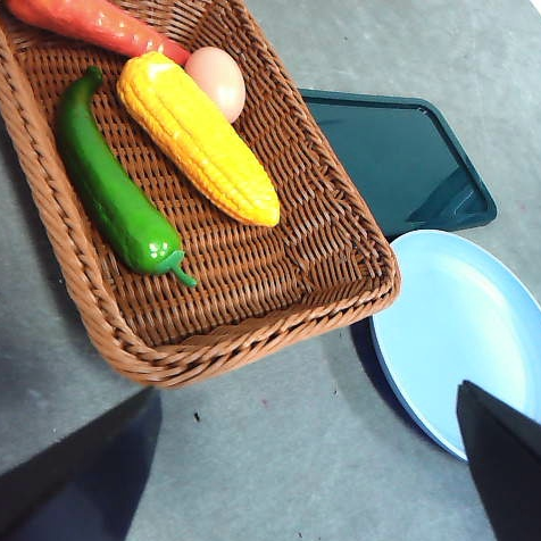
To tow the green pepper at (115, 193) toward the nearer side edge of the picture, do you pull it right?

no

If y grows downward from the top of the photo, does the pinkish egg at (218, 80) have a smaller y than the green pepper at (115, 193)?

yes

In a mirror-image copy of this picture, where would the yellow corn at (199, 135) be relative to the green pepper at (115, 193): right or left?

left

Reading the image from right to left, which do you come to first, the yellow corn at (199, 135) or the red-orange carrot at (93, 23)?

the yellow corn

